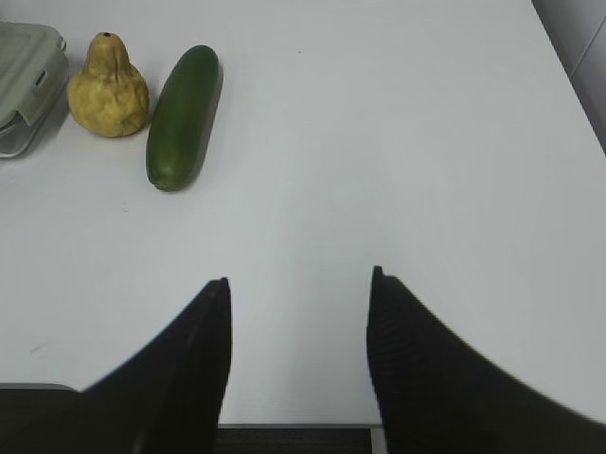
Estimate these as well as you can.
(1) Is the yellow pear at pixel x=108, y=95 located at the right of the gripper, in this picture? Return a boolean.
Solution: False
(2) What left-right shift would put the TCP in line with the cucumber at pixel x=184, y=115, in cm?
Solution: Left: 9.7 cm
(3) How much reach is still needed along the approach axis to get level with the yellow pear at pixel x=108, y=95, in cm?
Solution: 31.2 cm
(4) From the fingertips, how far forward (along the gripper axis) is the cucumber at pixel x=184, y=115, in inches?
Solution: 12.4 in
